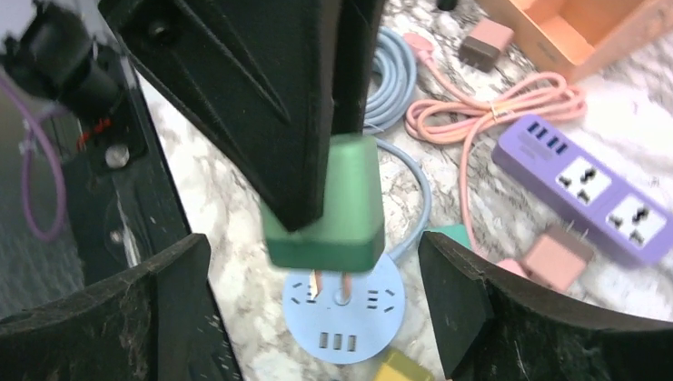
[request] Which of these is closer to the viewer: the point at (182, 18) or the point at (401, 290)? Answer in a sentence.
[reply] In the depth comparison of the point at (182, 18) and the point at (401, 290), the closer one is the point at (182, 18).
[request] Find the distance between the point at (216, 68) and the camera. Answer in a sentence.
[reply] The distance between the lens and the point at (216, 68) is 11.3 cm.
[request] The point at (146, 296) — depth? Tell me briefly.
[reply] The point at (146, 296) is at a depth of 9.4 cm.
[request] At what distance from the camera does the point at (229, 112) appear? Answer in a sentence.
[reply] The camera is separated from the point at (229, 112) by 11.7 cm.
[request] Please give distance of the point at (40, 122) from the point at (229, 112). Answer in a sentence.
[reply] A string stretched from the point at (40, 122) to the point at (229, 112) would measure 54.0 cm.
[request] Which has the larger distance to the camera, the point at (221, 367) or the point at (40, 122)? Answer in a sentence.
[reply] Checking the point at (221, 367) against the point at (40, 122), the farther from the camera turns out to be the point at (40, 122).
